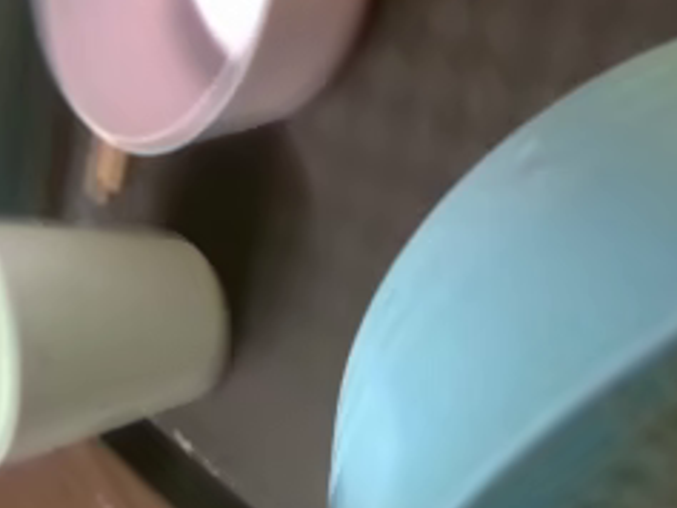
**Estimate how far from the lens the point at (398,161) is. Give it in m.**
around 0.258 m

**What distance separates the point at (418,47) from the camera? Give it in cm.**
around 25.1 cm

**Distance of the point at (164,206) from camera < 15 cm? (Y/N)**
N

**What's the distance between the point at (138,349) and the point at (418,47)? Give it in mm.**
around 124 mm

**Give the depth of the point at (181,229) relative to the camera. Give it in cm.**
around 33.2 cm

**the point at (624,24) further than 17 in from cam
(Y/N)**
N

